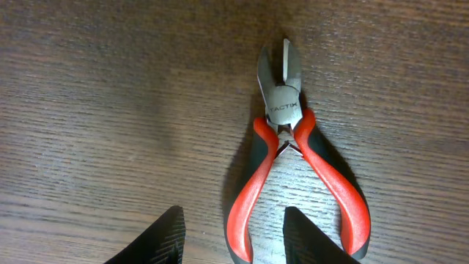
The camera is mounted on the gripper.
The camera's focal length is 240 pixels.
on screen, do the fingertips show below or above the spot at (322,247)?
Above

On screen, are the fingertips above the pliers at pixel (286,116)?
No

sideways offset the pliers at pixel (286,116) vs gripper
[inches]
Right 0.8in

